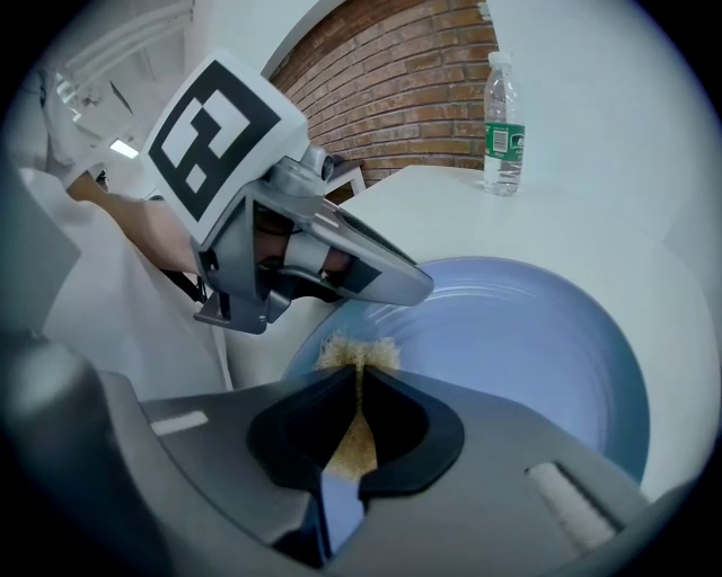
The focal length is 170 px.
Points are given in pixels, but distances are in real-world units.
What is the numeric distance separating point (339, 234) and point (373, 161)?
823mm

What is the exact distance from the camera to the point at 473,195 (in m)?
0.25

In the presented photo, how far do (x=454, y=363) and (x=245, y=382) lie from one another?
0.20m

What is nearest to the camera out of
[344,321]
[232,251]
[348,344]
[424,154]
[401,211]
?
[232,251]

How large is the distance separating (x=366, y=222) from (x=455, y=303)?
0.20 m

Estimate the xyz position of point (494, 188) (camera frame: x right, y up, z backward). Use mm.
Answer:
(227, 162, -225)

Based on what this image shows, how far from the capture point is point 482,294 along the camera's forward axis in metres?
0.12

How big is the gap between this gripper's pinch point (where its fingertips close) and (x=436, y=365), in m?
0.06

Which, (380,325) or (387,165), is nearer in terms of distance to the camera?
(380,325)

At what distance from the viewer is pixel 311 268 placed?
0.11 meters

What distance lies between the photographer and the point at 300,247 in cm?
10.0

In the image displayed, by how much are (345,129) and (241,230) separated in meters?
0.92

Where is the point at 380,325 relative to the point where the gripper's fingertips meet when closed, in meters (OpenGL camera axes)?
(0.022, 0.020, -0.025)

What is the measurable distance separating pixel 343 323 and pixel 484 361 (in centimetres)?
10.9

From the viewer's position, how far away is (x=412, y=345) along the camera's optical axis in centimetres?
12.5

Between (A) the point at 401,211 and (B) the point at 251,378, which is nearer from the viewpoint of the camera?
(B) the point at 251,378

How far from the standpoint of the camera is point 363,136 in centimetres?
63.1

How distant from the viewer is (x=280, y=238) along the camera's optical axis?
0.315ft

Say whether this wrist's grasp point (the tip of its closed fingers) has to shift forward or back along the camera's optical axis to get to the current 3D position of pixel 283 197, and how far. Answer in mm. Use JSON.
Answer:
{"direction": "back", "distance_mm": 28}

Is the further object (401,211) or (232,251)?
(401,211)

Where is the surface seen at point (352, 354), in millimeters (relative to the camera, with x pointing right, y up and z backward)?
(-6, -43, -99)

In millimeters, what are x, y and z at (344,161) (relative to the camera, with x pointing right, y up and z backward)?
(-92, 645, -787)

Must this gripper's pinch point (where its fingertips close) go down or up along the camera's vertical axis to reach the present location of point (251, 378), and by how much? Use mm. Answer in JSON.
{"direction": "down", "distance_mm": 45}

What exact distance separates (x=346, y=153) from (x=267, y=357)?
0.98 metres

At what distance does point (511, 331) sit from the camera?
104 millimetres

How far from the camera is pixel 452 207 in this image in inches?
9.38

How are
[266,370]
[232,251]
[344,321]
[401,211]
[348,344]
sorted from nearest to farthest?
[232,251] → [348,344] → [344,321] → [266,370] → [401,211]
